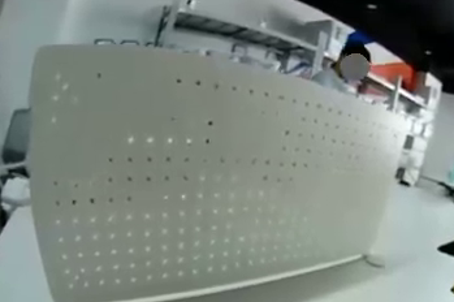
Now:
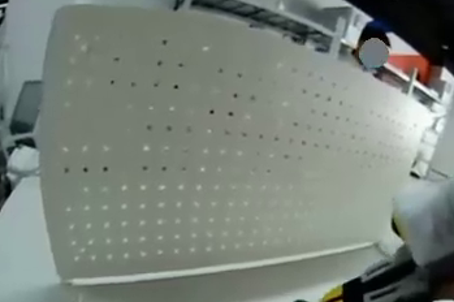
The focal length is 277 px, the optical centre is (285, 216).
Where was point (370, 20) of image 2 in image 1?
[351, 31]
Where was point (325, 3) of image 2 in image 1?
[307, 17]
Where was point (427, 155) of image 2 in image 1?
[417, 162]
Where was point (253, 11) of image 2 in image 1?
[235, 30]
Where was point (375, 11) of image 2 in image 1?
[356, 22]
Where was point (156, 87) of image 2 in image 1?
[136, 120]
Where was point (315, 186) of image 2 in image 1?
[298, 205]
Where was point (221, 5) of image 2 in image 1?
[204, 26]
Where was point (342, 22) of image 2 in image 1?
[324, 36]
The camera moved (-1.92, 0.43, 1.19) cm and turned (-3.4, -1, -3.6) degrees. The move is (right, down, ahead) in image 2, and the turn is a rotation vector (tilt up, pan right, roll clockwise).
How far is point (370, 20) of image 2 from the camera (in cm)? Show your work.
Same point in image 1: (351, 31)
Lens distortion: too large to triangulate
Estimated depth ≈ 306.4 cm
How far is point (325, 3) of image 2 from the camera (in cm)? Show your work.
Same point in image 1: (307, 17)
Lens distortion: too large to triangulate
Estimated depth ≈ 258.9 cm
